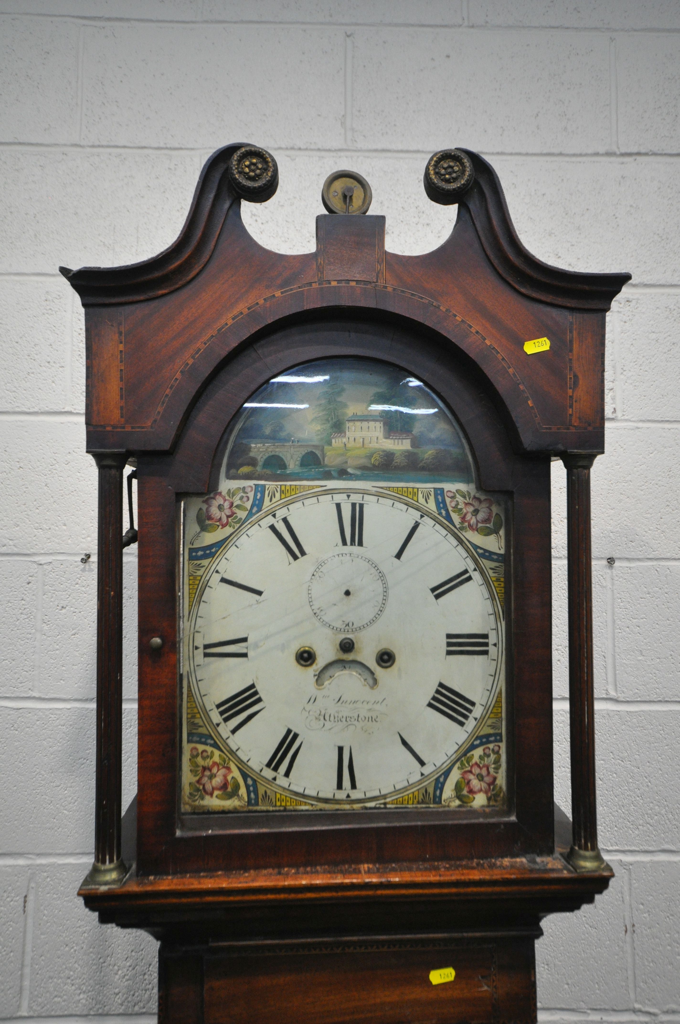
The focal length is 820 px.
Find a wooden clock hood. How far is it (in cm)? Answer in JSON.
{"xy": [335, 280], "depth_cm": 88.0}
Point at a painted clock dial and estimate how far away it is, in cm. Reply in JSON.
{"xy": [346, 647], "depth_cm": 88.1}
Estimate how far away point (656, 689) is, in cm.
126.3
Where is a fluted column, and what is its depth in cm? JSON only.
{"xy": [110, 670], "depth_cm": 85.5}
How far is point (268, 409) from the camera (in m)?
0.899
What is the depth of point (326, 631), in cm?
88.4
